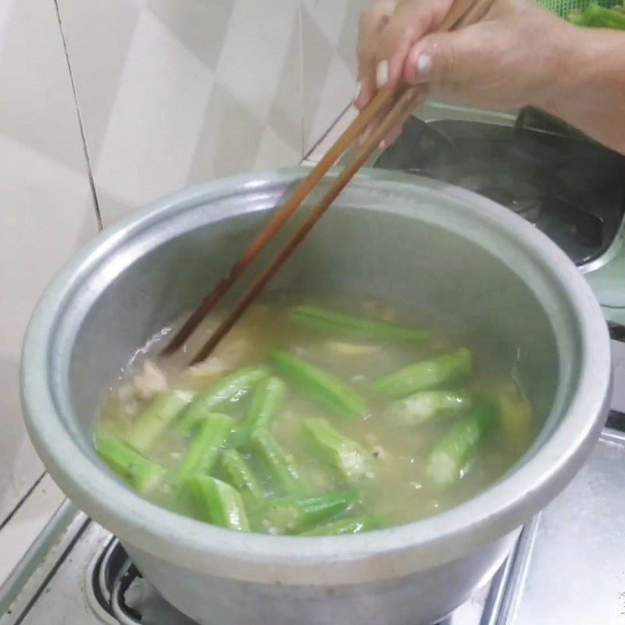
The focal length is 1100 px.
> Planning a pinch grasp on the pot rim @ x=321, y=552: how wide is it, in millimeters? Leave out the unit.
226
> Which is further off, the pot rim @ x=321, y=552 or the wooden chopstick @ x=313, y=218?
wooden chopstick
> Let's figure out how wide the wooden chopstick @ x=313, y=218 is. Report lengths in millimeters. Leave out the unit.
6
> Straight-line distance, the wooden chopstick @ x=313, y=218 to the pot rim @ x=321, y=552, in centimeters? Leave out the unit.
20.9
